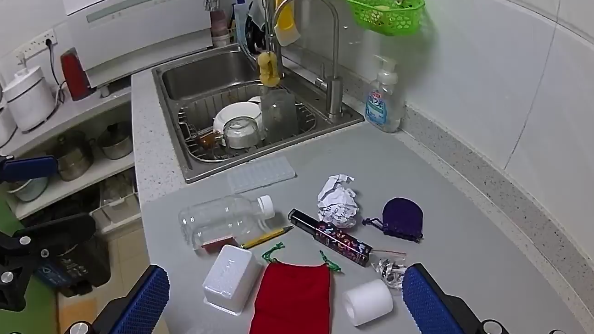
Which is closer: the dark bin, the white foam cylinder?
the white foam cylinder
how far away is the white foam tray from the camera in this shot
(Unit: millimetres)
roughly 306mm
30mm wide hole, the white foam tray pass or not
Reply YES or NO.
NO
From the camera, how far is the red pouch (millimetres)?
roughly 300mm
